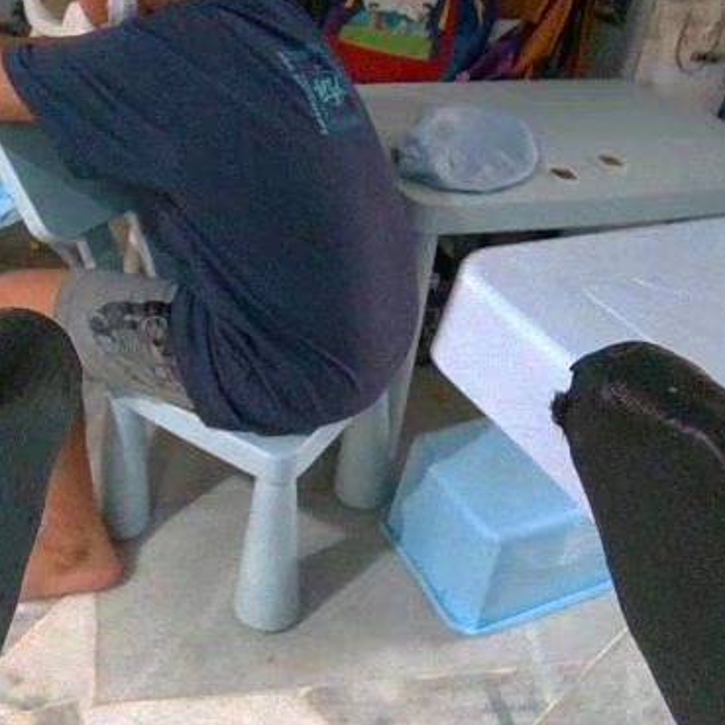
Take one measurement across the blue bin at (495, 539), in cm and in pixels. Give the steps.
Real size ≈ 27.1 cm
Edges: (425, 435), (545, 612)
Apparent size = √((545 − 425)² + (612 − 435)²) = 214 px
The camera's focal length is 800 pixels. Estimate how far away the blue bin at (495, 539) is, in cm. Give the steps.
Distance from the camera = focal length × real size ÷ apparent size = 800 × 27.1 ÷ 214 = 101.3 cm
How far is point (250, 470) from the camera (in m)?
0.892
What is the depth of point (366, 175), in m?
0.805
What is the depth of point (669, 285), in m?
0.338
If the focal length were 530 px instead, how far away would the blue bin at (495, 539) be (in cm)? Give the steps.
Distance from the camera = focal length × real size ÷ apparent size = 530 × 27.1 ÷ 214 = 67.1 cm
